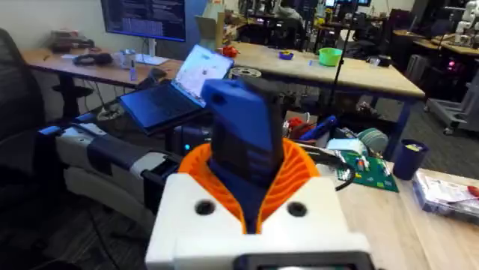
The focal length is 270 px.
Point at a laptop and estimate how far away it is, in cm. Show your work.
Pixel: (160, 106)
Opposite edges: (135, 122), (228, 57)
Span in pixels = sqrt((228 - 135)^2 + (122 - 57)^2) = 113 px
Actual span: about 42.3 cm
Distance from the camera = focal length * actual span / span in pixels = 270 * 42.3 / 113 = 101.1 cm
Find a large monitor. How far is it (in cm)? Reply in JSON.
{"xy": [150, 19], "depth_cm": 179.5}
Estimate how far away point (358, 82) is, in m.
2.106
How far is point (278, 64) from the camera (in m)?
2.349
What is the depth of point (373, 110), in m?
2.606
